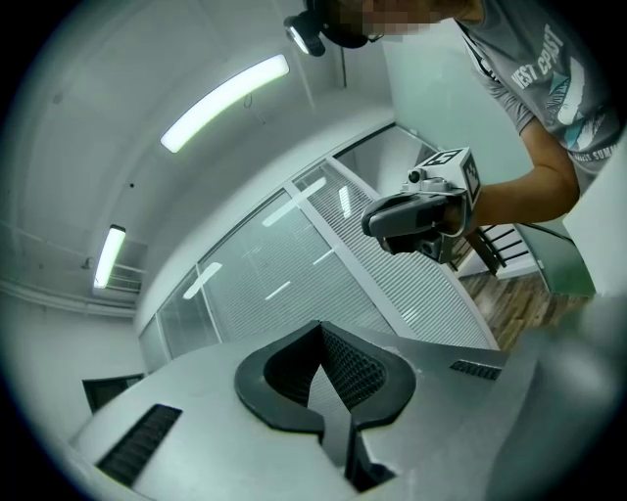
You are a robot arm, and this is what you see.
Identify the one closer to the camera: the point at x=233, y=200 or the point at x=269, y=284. From the camera's viewpoint, the closer of the point at x=233, y=200 and the point at x=269, y=284 is the point at x=269, y=284.
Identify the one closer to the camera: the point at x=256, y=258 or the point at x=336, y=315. From the camera's viewpoint, the closer of the point at x=256, y=258 and the point at x=336, y=315 is the point at x=336, y=315.
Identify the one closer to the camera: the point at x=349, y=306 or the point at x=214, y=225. From the camera's viewpoint, the closer of the point at x=349, y=306 and the point at x=214, y=225 is the point at x=349, y=306.
